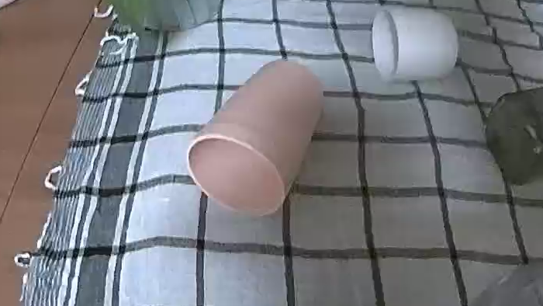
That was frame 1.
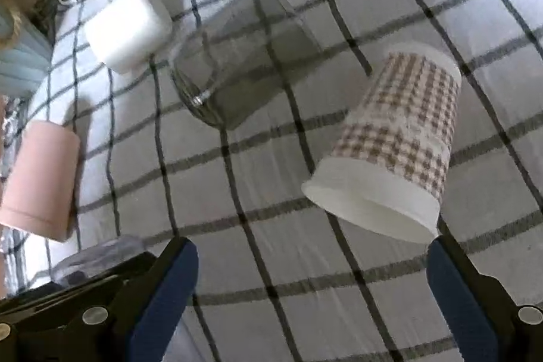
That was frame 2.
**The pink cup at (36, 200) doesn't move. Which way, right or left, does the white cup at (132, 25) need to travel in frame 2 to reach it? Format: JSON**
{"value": "left"}

